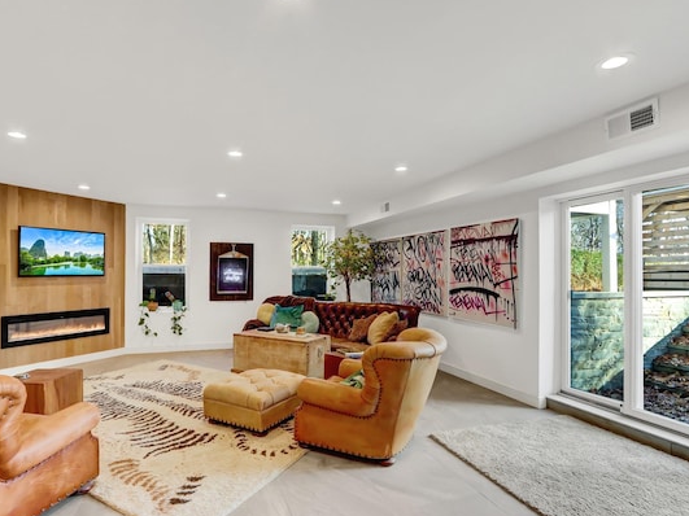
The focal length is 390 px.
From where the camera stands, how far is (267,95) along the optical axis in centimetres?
252

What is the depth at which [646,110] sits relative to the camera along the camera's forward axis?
2.70 m

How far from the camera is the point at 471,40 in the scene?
198 cm

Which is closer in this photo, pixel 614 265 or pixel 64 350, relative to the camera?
pixel 614 265

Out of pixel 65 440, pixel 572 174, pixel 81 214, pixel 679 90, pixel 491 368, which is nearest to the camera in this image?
pixel 65 440

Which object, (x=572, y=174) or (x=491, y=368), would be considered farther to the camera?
(x=491, y=368)

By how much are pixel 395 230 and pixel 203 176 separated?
332 centimetres

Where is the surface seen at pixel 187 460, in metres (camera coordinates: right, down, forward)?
(-1.11, 1.43, 2.69)

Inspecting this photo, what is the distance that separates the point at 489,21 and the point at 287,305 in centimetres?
480

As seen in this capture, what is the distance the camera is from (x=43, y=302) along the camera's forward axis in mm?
5210

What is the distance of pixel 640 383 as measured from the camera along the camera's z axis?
3489 mm

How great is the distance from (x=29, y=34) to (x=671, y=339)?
4.77m

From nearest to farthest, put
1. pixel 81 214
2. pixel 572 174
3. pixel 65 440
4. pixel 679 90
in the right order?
pixel 65 440 < pixel 679 90 < pixel 572 174 < pixel 81 214

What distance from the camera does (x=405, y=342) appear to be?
2.73m

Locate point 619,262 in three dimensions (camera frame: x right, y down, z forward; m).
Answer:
(2.46, 0.04, 3.72)

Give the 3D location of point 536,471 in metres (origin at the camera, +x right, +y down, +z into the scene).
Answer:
(1.29, 1.44, 2.74)

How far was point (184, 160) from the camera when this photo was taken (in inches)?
154

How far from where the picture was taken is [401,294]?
6429mm

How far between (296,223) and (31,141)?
443 cm

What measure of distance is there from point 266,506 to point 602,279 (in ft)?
11.6

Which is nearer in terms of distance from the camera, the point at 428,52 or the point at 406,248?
the point at 428,52

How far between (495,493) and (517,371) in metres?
2.08

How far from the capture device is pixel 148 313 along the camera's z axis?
6282mm
